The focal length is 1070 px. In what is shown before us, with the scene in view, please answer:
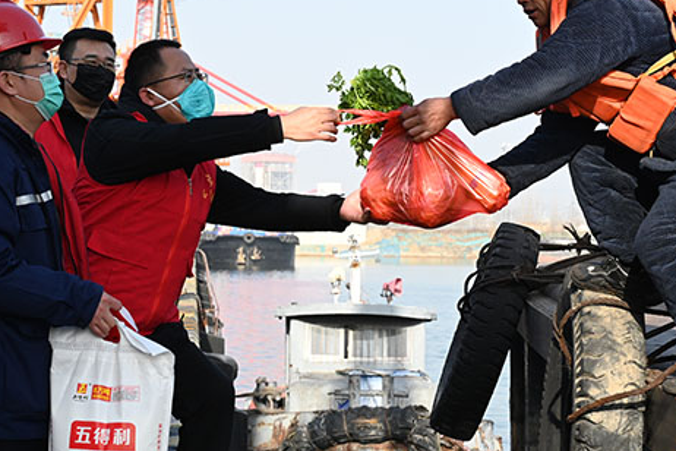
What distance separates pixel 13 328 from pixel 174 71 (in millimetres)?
1239

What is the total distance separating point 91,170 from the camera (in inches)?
139

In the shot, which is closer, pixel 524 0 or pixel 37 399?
pixel 37 399

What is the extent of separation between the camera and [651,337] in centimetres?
381

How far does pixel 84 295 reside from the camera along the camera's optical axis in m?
2.85

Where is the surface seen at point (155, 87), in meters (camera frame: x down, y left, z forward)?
(-0.49, 0.65, 3.80)

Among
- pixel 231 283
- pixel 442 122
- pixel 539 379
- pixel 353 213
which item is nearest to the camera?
pixel 442 122

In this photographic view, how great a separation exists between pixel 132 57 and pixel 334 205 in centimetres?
95

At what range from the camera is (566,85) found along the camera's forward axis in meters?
3.08

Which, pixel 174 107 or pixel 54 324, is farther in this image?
pixel 174 107

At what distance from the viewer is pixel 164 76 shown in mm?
3791

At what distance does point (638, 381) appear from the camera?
300 cm

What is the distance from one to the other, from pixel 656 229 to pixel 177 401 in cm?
167

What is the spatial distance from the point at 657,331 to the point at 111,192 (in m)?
1.86

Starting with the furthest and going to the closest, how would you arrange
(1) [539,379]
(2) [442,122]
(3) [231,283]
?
(3) [231,283], (1) [539,379], (2) [442,122]

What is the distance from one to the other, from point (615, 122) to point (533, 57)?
0.31 m

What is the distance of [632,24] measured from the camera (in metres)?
3.09

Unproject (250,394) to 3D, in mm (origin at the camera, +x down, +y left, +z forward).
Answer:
(2597, 1339, 16545)

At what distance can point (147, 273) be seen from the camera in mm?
3504

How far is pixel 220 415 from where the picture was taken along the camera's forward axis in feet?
12.0

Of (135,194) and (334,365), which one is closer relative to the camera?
(135,194)

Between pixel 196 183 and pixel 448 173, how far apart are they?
87 cm

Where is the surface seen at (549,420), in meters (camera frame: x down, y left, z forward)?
(0.70, -0.76, 3.86)
